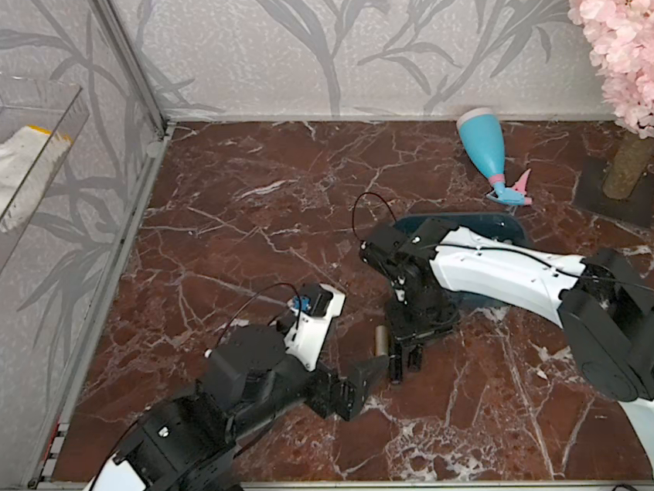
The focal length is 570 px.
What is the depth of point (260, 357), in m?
0.553
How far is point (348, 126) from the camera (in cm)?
122.7
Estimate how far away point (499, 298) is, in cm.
62.8
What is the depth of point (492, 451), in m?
0.813
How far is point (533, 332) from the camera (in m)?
0.929
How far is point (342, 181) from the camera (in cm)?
113.1
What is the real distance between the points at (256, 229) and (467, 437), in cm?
51.6
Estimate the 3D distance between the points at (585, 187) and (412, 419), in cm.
55.2
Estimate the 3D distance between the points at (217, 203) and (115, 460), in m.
0.618
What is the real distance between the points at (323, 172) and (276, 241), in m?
0.179
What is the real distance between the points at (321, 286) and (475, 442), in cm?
36.3
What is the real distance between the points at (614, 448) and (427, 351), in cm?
30.0
